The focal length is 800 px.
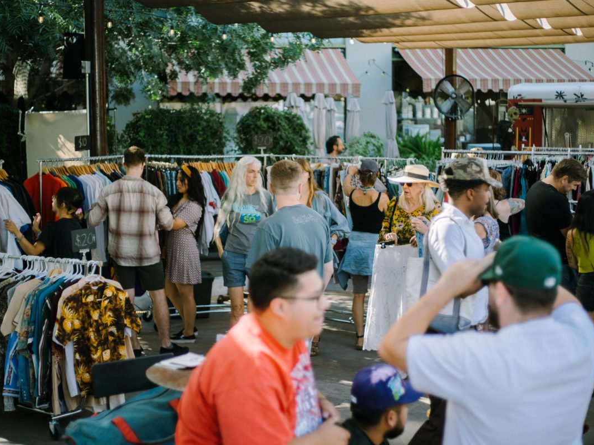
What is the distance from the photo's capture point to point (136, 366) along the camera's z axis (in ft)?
12.0

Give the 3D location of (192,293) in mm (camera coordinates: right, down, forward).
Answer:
(-974, 664, 7492)

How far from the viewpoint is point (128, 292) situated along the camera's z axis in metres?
6.76

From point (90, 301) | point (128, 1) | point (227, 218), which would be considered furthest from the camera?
point (128, 1)

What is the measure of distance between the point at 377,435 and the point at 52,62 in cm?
1275

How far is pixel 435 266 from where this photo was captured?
4099 millimetres

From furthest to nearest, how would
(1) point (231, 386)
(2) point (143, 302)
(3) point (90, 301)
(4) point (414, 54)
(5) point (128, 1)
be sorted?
(4) point (414, 54) > (5) point (128, 1) > (2) point (143, 302) > (3) point (90, 301) > (1) point (231, 386)

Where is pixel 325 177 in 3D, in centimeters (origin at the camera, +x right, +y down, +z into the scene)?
(38, -60, 1078)

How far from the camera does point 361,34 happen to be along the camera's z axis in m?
11.1

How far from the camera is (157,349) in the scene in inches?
288

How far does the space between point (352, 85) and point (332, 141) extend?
22.2ft

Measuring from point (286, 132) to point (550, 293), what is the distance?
43.4 ft

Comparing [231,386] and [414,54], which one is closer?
[231,386]

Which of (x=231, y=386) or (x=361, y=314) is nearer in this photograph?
(x=231, y=386)

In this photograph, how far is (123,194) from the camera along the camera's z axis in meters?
6.80

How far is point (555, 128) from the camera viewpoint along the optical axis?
13854 millimetres

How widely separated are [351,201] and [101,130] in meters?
3.21

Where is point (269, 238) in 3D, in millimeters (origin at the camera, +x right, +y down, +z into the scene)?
(-171, 100, 5029)

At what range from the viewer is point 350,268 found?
731cm

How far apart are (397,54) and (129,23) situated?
8.79m

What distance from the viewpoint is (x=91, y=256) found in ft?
25.2

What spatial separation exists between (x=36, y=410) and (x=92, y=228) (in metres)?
1.31

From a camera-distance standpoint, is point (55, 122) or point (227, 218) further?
point (55, 122)
